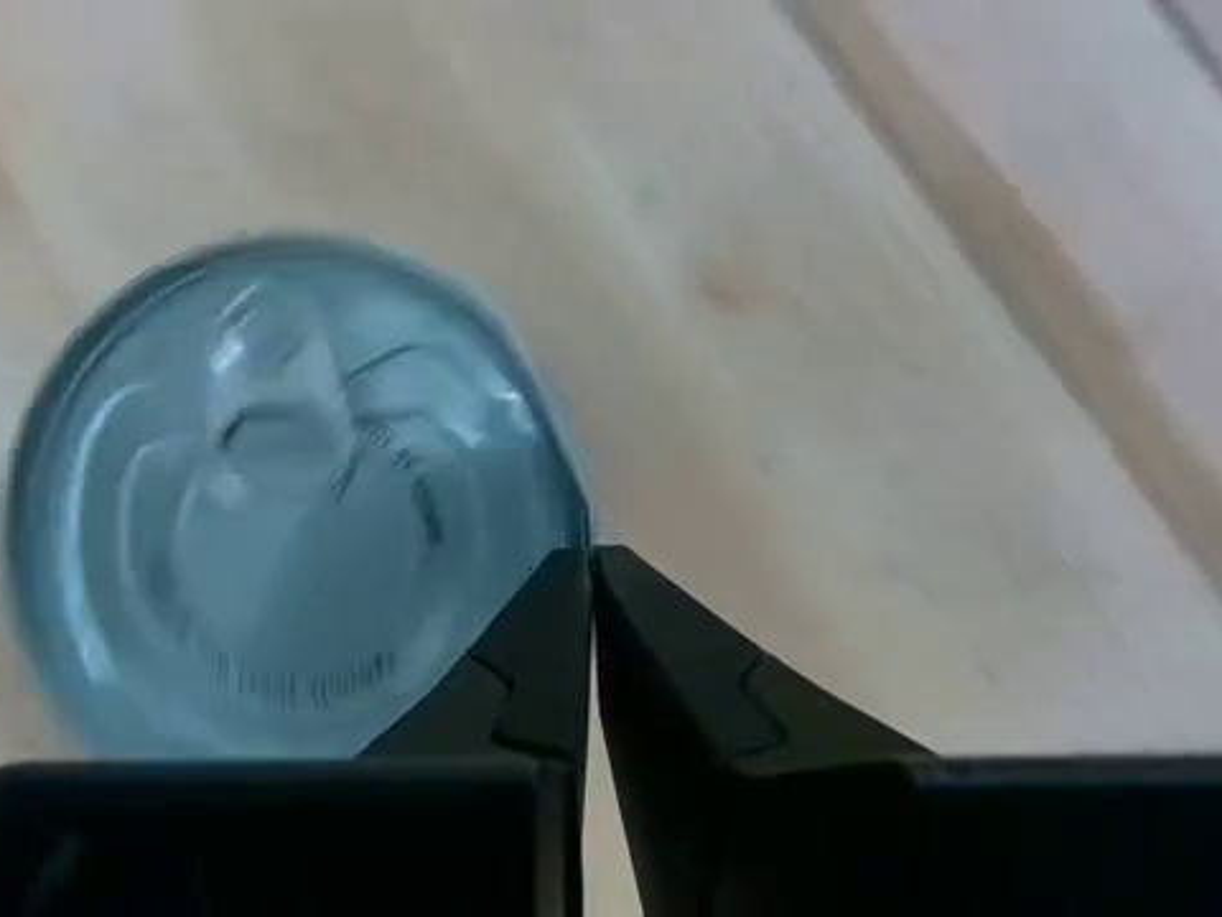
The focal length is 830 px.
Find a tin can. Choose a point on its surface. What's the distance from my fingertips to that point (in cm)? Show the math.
Where the fingertips would meet: pixel (608, 596), depth ≈ 10.9 cm
Tin can: pixel (296, 492), depth ≈ 11.7 cm
Forward = object depth − fingertip depth = 11.7 − 10.9 = 0.8 cm
Right of the fingertips ≈ -4.3 cm
Down from the fingertips ≈ -1.3 cm
Total distance = √(forward² + right² + down²) = √(0.8² + (-4.3)² + (-1.3)²) = 4.6 cm
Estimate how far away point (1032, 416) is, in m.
0.128
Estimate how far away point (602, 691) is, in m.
0.093
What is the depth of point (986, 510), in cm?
12.9
